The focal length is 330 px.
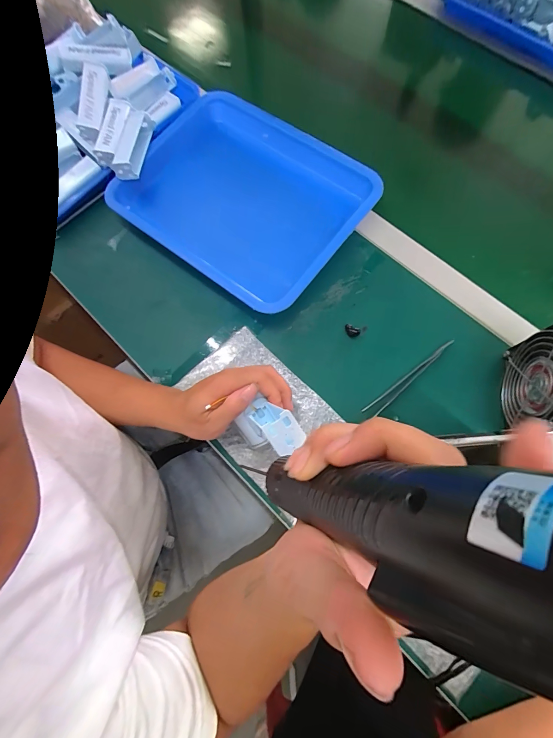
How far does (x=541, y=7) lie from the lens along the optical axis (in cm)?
53.5

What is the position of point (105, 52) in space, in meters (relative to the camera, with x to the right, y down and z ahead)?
(-0.274, -0.509, 0.538)

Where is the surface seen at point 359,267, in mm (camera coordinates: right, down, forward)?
(114, -139, 460)

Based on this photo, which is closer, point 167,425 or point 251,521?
point 167,425

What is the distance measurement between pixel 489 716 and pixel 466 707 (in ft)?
0.066

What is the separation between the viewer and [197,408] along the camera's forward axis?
34.3 cm

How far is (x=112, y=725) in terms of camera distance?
19.7 cm

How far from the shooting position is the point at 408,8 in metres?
0.645

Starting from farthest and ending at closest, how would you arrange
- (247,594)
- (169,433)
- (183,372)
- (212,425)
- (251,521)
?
(169,433) → (251,521) → (183,372) → (212,425) → (247,594)

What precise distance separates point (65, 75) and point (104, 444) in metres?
0.587

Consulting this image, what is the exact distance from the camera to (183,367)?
0.441m

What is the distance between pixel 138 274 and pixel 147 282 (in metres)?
0.022

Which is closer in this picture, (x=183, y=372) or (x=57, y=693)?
(x=57, y=693)

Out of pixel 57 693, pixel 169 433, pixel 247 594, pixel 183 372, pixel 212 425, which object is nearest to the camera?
pixel 57 693

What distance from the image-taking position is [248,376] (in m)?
0.345

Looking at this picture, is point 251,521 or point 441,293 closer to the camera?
point 441,293

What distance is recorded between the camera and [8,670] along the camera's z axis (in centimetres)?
16.9

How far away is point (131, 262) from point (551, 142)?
32.39 inches

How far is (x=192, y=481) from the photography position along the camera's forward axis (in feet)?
1.777

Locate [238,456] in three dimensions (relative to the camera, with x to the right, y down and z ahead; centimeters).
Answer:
(-4.4, 10.3, 39.4)

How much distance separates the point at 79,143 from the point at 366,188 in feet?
1.444

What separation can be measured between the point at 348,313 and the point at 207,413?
234 mm

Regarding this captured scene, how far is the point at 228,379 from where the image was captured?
35.2 cm
